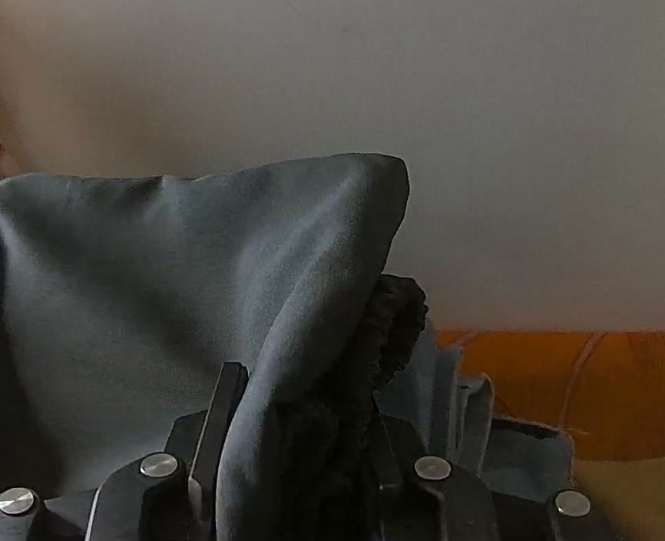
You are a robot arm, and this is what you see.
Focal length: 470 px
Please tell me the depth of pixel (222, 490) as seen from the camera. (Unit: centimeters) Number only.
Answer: 7.3
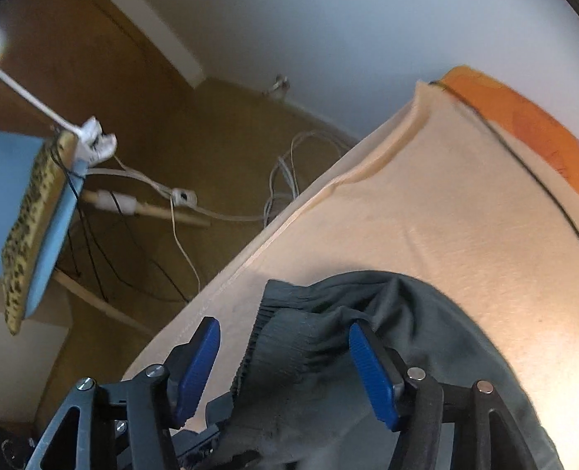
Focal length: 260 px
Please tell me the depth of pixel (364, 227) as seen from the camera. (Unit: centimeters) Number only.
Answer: 15.6
